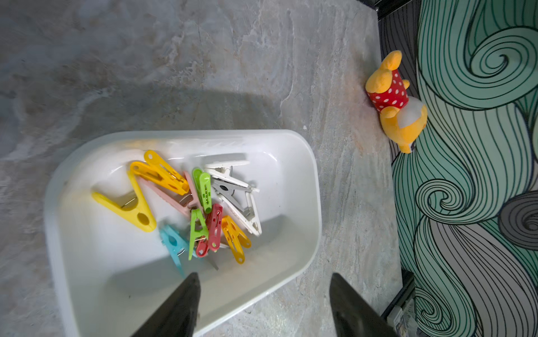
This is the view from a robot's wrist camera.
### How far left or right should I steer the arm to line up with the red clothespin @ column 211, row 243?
left 6.0 cm

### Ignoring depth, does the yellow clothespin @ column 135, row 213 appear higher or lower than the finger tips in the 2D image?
higher

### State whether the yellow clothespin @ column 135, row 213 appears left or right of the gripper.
left

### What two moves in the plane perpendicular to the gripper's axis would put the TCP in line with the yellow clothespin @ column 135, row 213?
left 12.5 cm, then down 2.7 cm

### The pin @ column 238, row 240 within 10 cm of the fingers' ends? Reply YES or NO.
NO

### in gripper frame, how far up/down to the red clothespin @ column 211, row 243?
down 7.4 cm

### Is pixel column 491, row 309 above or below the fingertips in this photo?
below

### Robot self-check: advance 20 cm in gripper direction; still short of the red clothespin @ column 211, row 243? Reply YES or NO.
NO

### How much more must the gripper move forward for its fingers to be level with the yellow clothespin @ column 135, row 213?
roughly 8.3 cm

